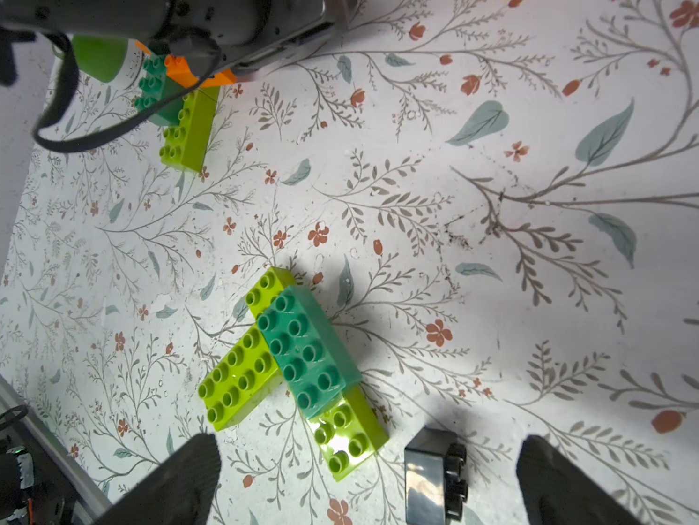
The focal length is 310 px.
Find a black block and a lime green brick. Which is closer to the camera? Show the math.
Black block: at (433, 452), depth ≈ 14.7 cm
Lime green brick: at (246, 376), depth ≈ 18.6 cm
Depths: 14.7 < 18.6
Closer to the camera: black block
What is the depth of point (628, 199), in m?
0.149
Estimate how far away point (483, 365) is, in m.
0.170
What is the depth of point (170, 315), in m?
0.292
